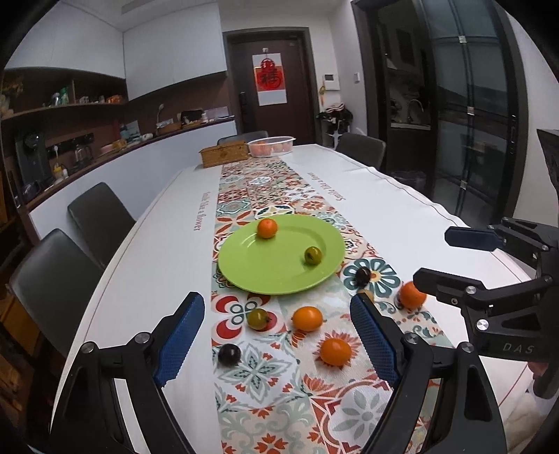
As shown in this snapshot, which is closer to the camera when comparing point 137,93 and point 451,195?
point 451,195

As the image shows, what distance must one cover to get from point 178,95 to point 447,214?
2481mm

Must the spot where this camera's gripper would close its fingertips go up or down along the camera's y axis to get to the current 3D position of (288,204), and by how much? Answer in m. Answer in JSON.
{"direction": "up", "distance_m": 0.123}

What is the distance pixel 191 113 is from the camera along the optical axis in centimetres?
186.7

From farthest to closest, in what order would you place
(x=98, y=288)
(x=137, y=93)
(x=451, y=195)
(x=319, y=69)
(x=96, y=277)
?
(x=319, y=69), (x=137, y=93), (x=451, y=195), (x=96, y=277), (x=98, y=288)

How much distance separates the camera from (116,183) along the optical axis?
112.5cm

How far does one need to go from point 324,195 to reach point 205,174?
2.130 feet

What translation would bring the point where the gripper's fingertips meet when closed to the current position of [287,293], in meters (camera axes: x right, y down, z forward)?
(0.015, 0.049, 0.179)

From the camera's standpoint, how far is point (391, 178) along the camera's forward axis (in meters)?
0.659

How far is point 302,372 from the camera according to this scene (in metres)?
0.206

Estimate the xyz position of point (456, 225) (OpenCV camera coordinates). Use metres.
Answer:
(0.435, -0.029, 0.388)

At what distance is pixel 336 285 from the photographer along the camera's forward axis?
0.310 metres

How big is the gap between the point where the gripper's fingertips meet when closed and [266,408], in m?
0.151

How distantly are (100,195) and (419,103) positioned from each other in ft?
11.926

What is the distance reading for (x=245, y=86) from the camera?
202.9 centimetres

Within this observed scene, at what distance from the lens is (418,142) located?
1.914m

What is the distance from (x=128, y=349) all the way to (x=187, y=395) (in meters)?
0.191

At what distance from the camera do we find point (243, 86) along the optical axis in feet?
6.655

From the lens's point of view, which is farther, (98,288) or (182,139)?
(182,139)

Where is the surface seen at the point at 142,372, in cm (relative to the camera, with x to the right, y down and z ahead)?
(-4.8, 4.8, 5.4)

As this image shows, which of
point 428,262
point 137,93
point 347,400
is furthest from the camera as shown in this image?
point 137,93

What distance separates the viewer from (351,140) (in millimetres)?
933

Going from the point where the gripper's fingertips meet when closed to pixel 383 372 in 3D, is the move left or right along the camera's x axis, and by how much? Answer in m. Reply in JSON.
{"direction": "right", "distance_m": 0.044}

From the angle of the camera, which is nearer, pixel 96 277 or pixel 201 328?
pixel 201 328

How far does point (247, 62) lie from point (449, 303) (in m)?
2.768

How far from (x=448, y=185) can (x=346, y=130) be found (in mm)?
1334

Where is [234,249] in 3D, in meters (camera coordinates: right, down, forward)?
(-0.079, 0.022, 0.395)
